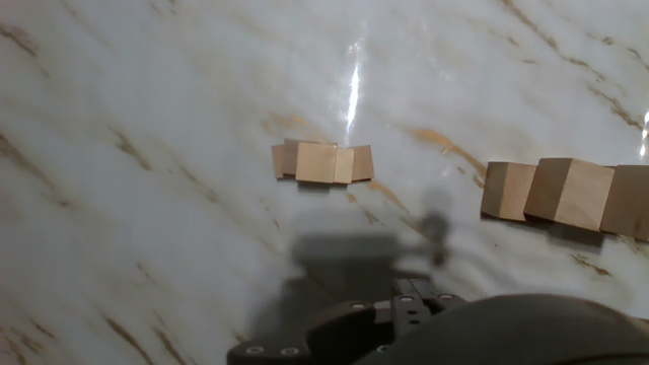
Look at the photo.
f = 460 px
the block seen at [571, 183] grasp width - 57 millimeters
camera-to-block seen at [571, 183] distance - 339 millimeters
